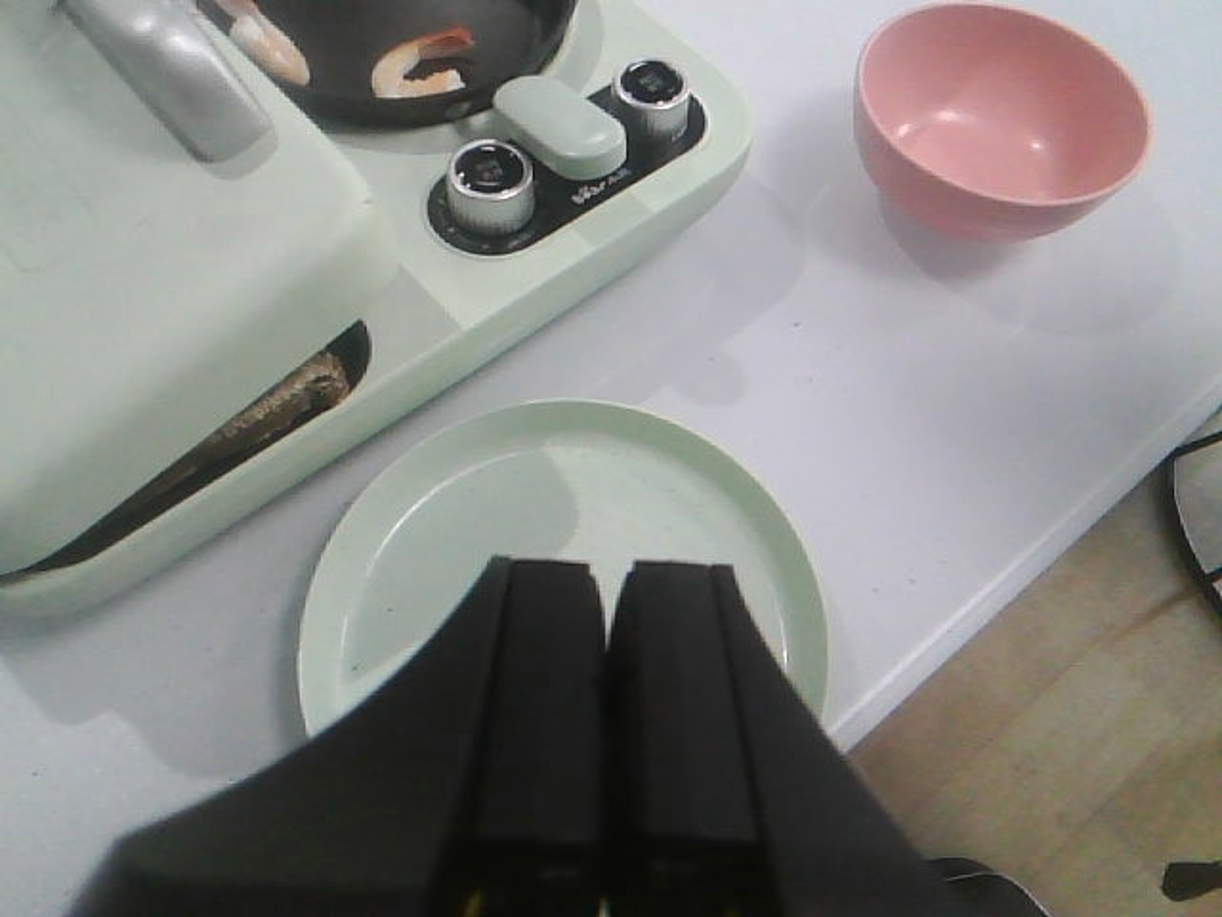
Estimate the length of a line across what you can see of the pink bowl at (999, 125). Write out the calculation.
Physical span ≈ 13.4 cm
Opposite edges: (856, 122), (1148, 122)
Span in pixels = 1148 − 856 = 292 px
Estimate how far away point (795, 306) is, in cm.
43.8
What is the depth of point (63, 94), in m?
0.306
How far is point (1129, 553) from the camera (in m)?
1.288
